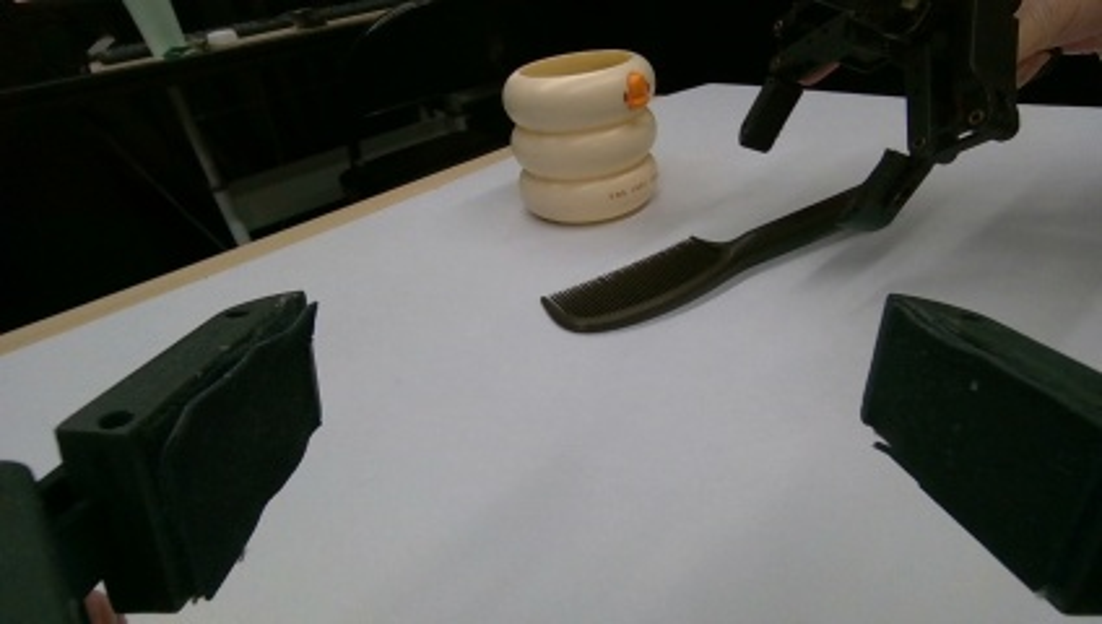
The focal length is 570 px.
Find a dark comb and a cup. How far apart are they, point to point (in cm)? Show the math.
Dark comb: pixel (656, 284), depth ≈ 31.0 cm
Cup: pixel (575, 97), depth ≈ 34.7 cm
Offset in the image plane ≈ 12.5 cm
Depth offset = 34.7 - 31.0 = 3.7 cm
Total distance = √(offset in the image plane² + depth offset²) = √(12.5² + 3.7²) = 13.0 cm
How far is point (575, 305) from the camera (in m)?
0.30
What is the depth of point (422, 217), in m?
0.46
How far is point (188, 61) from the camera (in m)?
0.93
